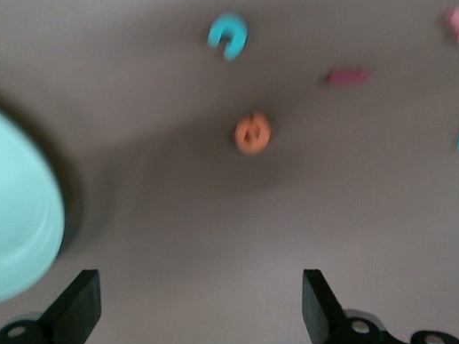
[request] Exercise: find the lateral displacement from the fingertips to the green plate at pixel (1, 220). Use meters.
[reply] Left 0.171m
[request] What forward advance puts the fingertips level with the green plate, in meters?
[reply] 0.113m
